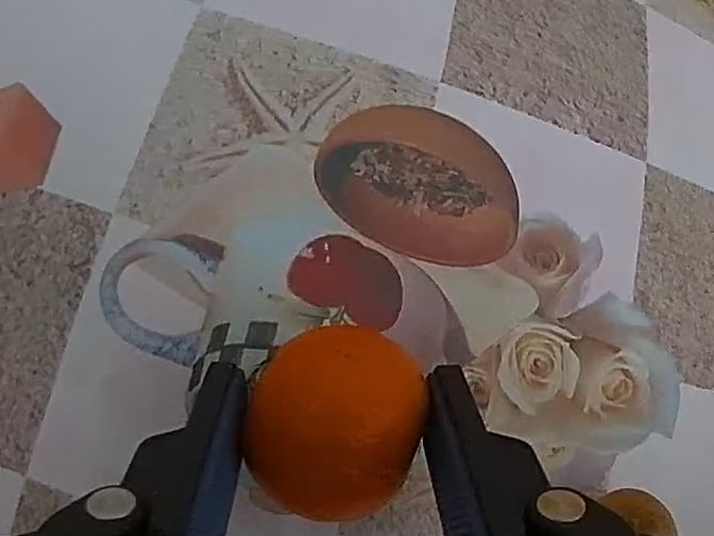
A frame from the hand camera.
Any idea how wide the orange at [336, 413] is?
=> roughly 3.0 cm
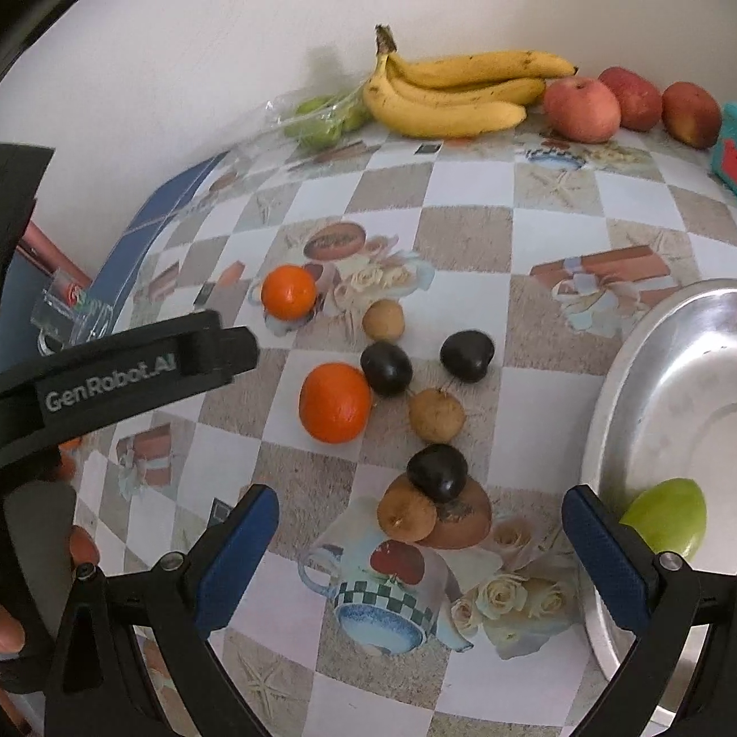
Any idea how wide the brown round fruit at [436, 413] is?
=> roughly 2.6 cm
